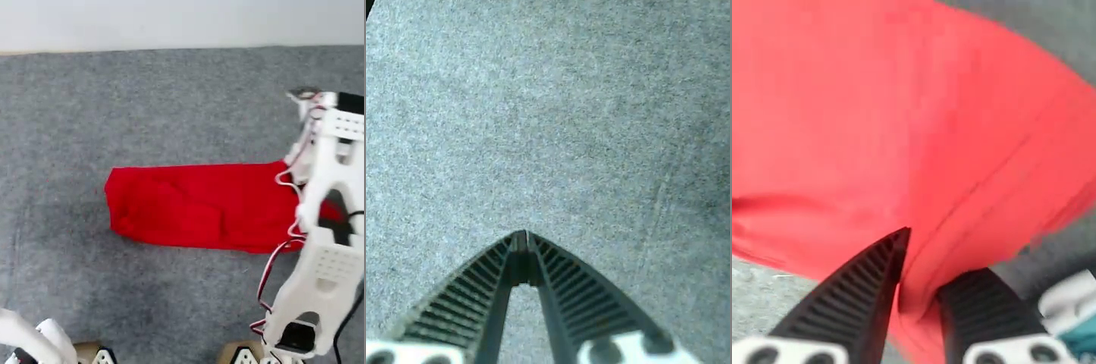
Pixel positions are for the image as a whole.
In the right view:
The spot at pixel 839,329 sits 8.3 cm from the camera.
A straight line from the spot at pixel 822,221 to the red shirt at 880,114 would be 6.7 cm long.
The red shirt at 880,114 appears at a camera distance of 15.2 cm.
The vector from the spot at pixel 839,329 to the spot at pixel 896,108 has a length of 9.5 cm.
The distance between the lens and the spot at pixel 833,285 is 9.8 cm.
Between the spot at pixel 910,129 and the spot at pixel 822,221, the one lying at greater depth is the spot at pixel 822,221.
